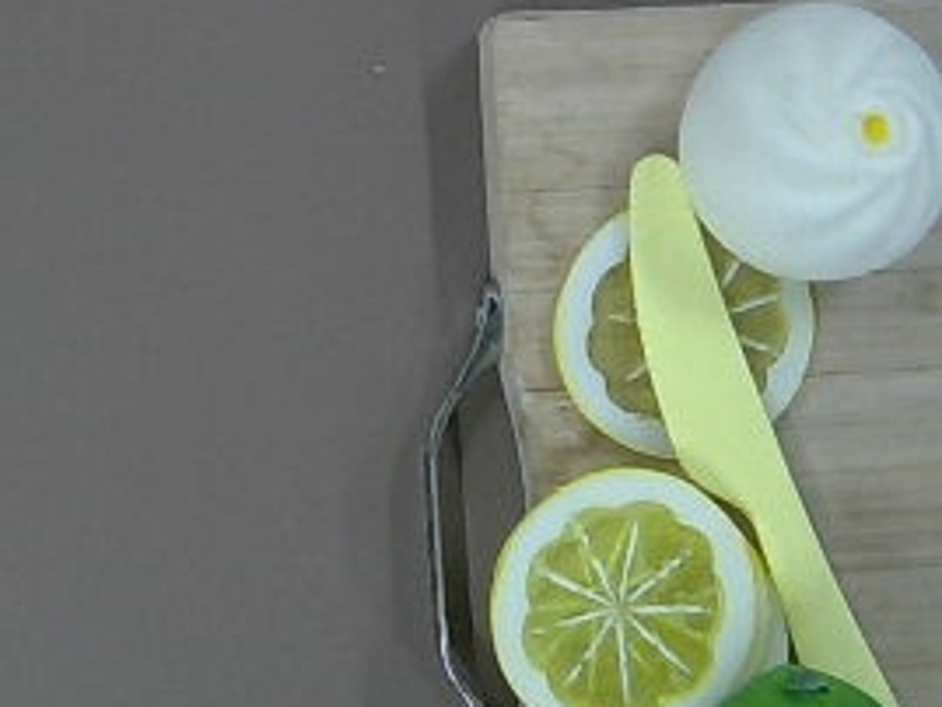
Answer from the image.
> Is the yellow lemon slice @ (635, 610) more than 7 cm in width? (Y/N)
N
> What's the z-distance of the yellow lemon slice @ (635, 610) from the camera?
0.341 m
